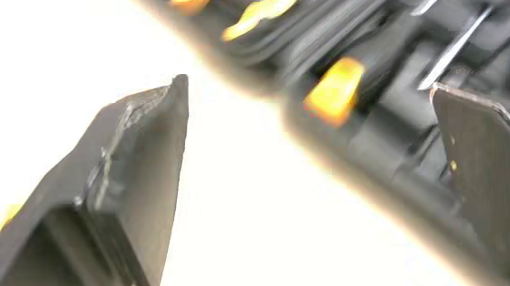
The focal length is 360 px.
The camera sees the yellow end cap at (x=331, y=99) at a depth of 14.8 cm.
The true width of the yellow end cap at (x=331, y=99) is 1.8 cm.
